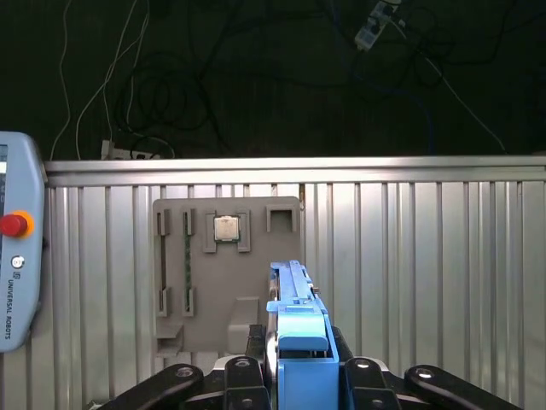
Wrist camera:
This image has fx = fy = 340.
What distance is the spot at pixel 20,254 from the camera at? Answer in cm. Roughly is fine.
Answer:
45
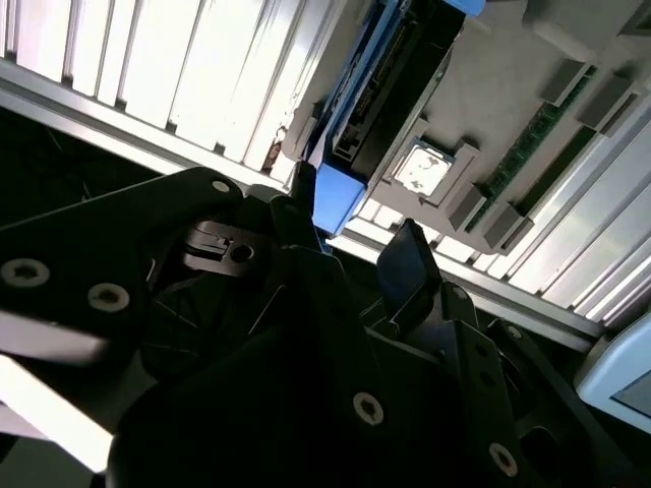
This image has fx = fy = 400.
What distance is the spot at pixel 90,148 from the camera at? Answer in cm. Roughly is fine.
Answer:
118
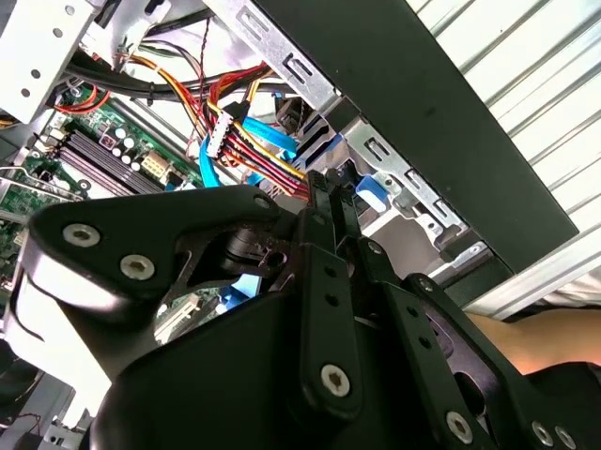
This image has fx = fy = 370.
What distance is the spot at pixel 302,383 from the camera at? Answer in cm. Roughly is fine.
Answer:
6
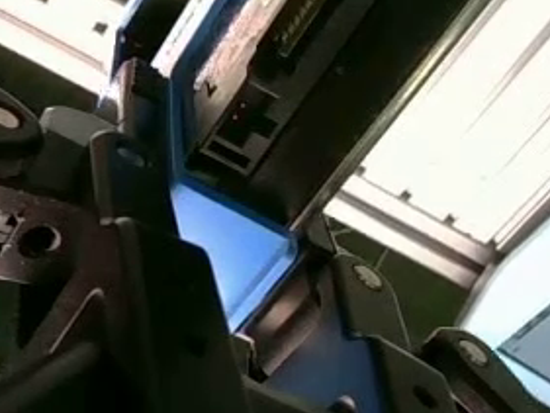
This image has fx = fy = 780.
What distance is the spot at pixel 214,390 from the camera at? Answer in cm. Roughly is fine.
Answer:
8
